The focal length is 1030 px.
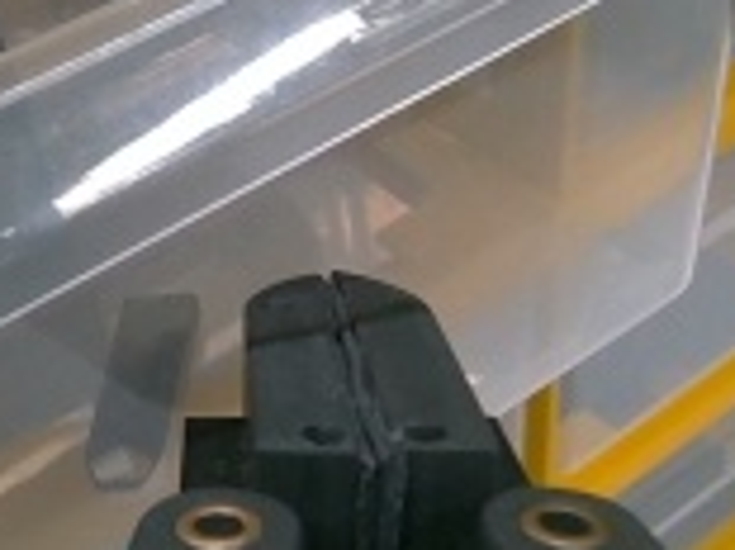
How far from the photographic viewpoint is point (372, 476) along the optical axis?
0.08 metres

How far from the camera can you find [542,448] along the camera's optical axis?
228 mm

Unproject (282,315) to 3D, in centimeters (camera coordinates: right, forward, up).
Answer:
(-1.0, 11.1, -0.4)

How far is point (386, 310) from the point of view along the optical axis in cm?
11.5

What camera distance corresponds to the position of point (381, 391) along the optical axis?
0.09 m

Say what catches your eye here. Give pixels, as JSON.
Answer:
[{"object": "clear drawer", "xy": [234, 182]}]

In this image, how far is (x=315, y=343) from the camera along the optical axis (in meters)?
0.10

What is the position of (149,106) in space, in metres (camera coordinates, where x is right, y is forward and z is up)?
(-0.017, 0.077, 0.013)

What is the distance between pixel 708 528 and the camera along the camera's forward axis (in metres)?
0.34

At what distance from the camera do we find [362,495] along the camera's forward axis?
82 mm

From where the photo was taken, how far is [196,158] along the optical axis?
0.268 feet
